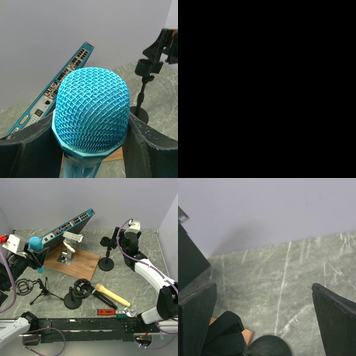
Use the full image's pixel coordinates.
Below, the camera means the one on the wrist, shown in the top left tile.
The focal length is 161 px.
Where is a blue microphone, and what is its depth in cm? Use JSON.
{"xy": [92, 107], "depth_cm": 8.1}
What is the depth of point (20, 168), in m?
0.059
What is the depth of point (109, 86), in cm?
8.7
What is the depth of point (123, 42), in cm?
87.1
